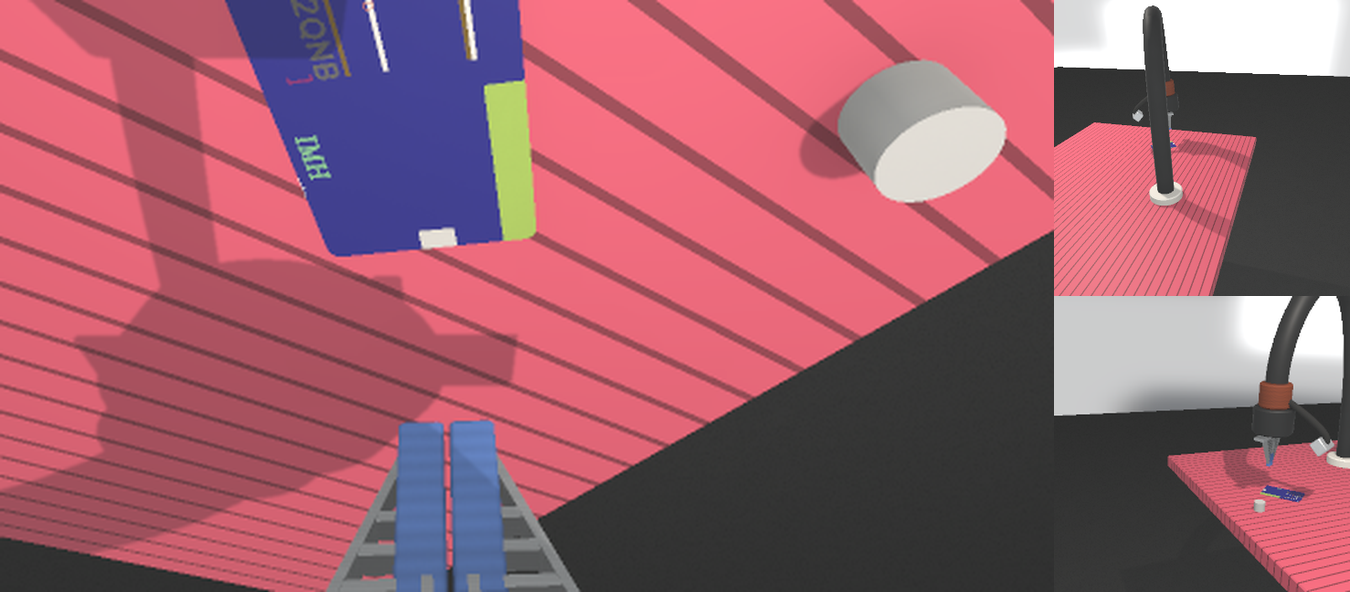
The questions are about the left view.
Lateral offset, tool tip to the cap? Use mm. Return JSON. Positive means right.
Answer: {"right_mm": 87}
how much further forward from the gripper tips to the card
Use mm. Return JSON.
Answer: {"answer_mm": 60}
In the approach direction, what's the distance between the fingertips and the cap? Use mm. Return JSON.
Answer: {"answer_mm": 38}
For the next grasp on the card, shift left or shift right? Return JSON.
Answer: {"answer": "left"}
